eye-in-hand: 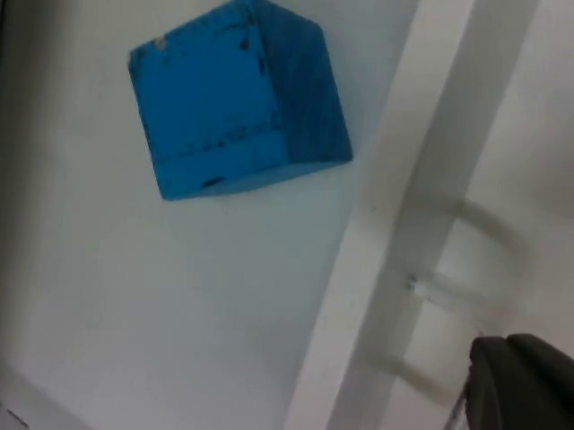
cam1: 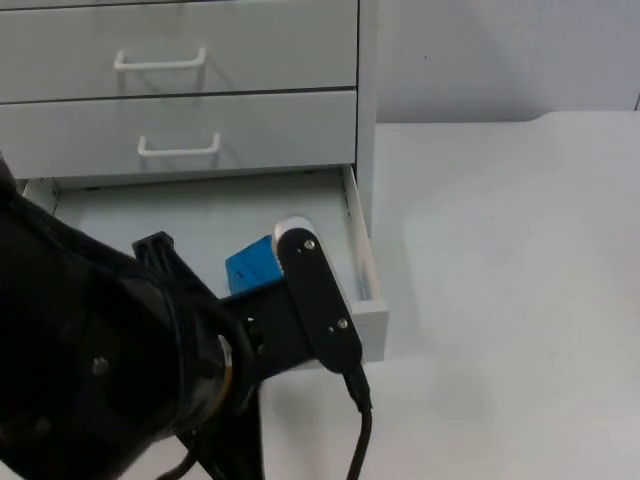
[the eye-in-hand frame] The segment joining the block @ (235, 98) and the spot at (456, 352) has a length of 11.0 centimetres.
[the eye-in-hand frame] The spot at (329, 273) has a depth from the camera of 21.2 centimetres.
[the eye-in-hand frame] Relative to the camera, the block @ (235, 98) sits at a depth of 16.6 centimetres.
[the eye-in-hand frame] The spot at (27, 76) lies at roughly 29.2 centimetres from the camera.
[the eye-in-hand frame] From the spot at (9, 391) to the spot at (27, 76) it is 18.4 centimetres.
